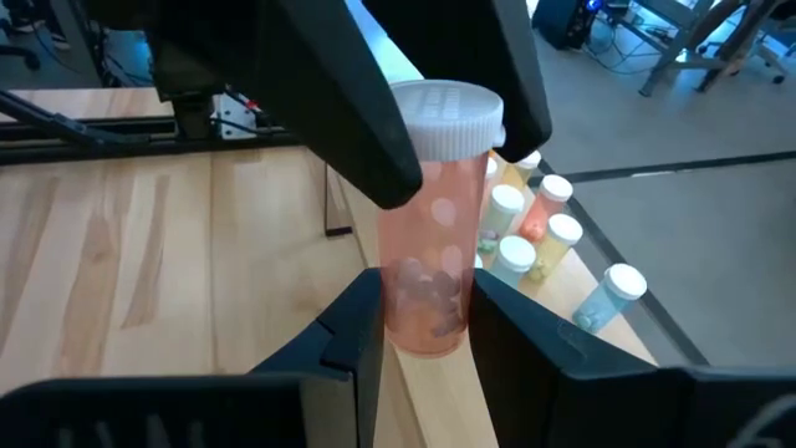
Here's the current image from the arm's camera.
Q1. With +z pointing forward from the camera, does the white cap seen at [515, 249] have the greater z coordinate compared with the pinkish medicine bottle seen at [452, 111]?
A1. Yes

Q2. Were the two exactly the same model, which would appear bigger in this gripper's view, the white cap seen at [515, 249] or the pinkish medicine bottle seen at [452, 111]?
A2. The pinkish medicine bottle

